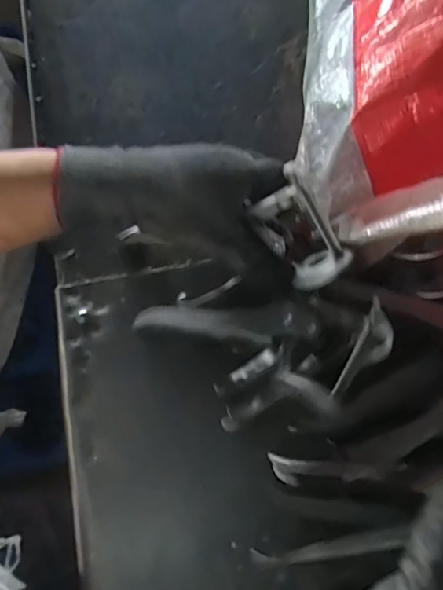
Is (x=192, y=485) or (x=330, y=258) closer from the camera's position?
(x=330, y=258)

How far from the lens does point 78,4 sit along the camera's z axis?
0.46m

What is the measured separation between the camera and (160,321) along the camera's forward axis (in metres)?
0.34

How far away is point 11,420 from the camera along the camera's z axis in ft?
2.88

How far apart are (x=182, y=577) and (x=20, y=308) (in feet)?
2.69

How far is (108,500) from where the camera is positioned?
1.079 ft

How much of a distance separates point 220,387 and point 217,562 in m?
0.10

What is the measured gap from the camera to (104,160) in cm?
26.8

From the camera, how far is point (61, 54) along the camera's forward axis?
447mm

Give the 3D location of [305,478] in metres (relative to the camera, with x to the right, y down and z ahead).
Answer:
(0.051, 0.112, 0.308)

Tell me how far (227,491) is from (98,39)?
0.41 meters

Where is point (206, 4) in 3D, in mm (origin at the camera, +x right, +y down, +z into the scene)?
(-15, -285, 470)

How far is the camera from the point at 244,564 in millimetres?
307

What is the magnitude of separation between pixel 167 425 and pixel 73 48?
0.35 m

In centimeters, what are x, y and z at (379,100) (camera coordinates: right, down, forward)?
(9.3, -11.5, 28.4)

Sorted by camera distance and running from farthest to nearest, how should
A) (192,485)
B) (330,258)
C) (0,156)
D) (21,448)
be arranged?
1. (21,448)
2. (192,485)
3. (330,258)
4. (0,156)

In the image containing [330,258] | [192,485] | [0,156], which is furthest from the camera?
[192,485]

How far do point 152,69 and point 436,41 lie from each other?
0.26 m

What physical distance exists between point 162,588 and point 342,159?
28.7cm

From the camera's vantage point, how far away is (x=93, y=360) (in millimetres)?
351

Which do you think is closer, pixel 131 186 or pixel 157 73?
pixel 131 186

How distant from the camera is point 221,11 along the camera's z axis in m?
0.47

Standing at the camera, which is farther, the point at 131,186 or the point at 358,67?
the point at 358,67
